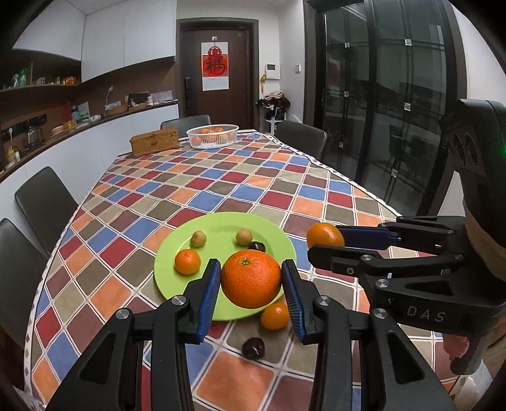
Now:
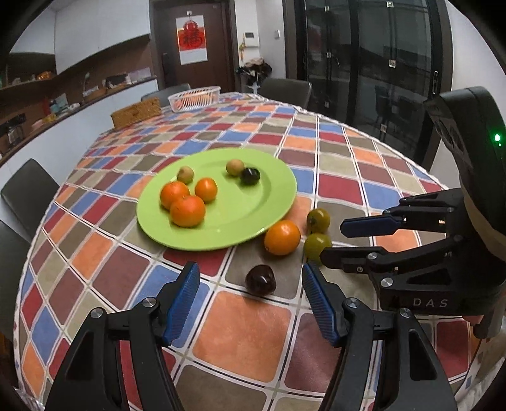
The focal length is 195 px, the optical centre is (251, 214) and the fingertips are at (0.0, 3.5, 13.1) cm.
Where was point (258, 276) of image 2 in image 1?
[251, 347]
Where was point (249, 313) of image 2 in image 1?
[242, 370]
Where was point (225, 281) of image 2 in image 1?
[226, 344]
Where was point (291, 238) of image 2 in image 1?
[283, 316]
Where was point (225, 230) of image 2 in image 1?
[229, 304]
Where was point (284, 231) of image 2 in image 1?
[277, 312]
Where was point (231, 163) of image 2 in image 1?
[240, 234]
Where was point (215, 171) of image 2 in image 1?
[226, 236]
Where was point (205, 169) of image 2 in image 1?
[216, 233]
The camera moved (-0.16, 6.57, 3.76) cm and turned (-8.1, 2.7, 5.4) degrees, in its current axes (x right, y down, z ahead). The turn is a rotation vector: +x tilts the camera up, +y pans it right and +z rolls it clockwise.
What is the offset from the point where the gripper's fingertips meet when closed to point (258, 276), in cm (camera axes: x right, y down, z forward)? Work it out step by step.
Same point in image 1: (251, 347)
Lens distortion: too large to triangulate
Depth ≈ 15.4 cm
Right of the camera = (x − centre x) × depth / focal length = (258 − 251) × 15.4 / 195 = 0.6 cm
Down from the camera = (y − centre y) × depth / focal length = (276 − 214) × 15.4 / 195 = 4.9 cm
From the fingertips = (right, down, depth) − fingertips = (0.6, 4.9, 15.4) − (0.0, 3.5, 13.1) = (0.6, 1.4, 2.3) cm
Would the fingertips close on that exact spot? no
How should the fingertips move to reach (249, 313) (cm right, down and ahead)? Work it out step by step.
Same point in image 1: (242, 370)
Lens distortion: too large to triangulate
Depth ≈ 15.1 cm
Right of the camera ≈ -0.2 cm
Down from the camera ≈ 8.4 cm
From the fingertips = (right, down, depth) − fingertips = (-0.2, 8.4, 15.1) − (0.0, 3.5, 13.1) = (-0.2, 4.9, 2.0) cm
Would the fingertips close on that exact spot? no
